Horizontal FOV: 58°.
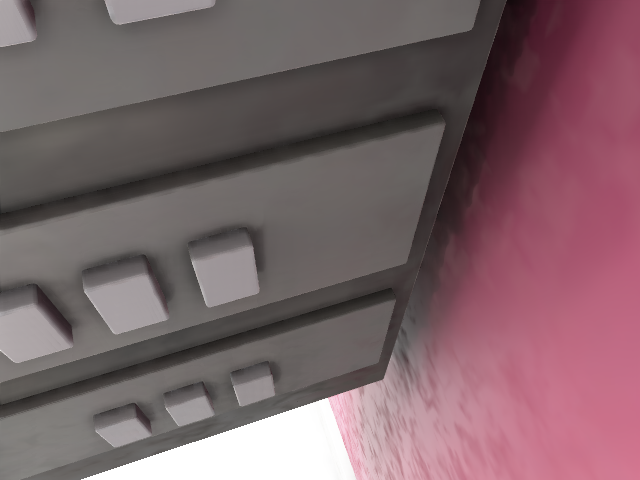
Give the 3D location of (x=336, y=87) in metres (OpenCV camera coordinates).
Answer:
(0.007, -0.064, 0.241)

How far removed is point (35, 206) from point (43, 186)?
0.040ft

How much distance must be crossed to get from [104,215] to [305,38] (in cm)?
11.2

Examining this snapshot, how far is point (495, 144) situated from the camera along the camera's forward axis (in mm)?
311

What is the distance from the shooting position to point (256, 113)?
238 millimetres

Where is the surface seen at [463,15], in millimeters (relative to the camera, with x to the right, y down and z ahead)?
(54, -85, 218)

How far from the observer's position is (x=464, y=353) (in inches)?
17.03

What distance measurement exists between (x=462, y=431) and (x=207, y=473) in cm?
94.4

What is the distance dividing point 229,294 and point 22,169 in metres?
0.12

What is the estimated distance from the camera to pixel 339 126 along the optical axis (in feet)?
0.86

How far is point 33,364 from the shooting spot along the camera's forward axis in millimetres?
325

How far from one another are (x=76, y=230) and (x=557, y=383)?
25.7cm

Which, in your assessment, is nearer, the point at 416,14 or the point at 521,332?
the point at 416,14

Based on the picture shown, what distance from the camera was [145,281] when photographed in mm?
272

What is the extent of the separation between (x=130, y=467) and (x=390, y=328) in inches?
39.94

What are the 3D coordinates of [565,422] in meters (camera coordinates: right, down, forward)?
(0.135, 0.100, 0.318)

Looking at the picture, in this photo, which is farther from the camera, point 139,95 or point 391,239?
point 391,239

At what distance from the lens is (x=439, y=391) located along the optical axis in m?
0.51

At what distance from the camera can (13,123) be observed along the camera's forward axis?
19.2cm

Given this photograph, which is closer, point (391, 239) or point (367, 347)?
point (391, 239)

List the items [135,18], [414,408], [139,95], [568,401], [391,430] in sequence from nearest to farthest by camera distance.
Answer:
[135,18], [139,95], [568,401], [414,408], [391,430]

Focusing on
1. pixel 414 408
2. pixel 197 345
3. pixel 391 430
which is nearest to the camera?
pixel 197 345

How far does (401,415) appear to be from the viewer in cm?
66.7
